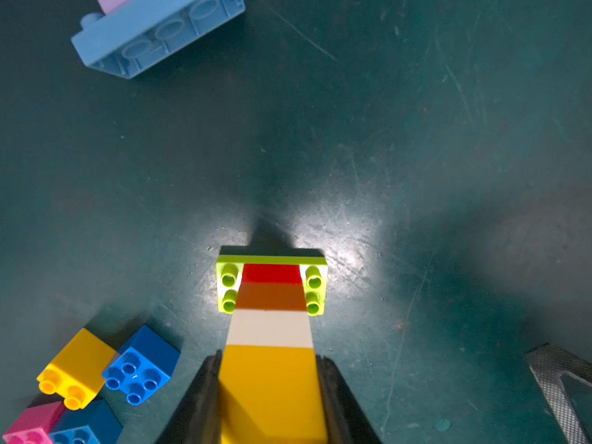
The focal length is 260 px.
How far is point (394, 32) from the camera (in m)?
0.11
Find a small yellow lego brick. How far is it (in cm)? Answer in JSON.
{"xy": [70, 376], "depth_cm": 15.1}
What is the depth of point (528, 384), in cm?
17.5
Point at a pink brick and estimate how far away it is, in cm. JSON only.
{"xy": [26, 436], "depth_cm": 17.9}
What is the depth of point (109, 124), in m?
0.13
